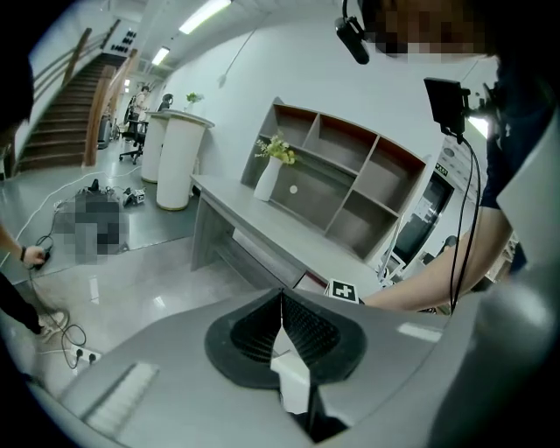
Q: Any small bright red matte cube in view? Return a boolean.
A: false
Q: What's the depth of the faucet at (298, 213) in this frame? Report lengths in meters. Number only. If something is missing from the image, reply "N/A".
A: N/A
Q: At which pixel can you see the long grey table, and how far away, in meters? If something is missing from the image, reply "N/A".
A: (262, 229), 0.424 metres
